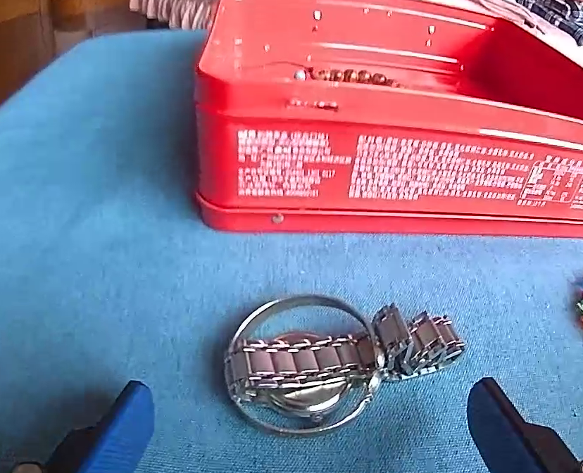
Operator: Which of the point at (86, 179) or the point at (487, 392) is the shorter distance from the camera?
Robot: the point at (487, 392)
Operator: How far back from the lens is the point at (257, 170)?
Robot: 6.3 inches
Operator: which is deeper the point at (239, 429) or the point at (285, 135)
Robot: the point at (285, 135)
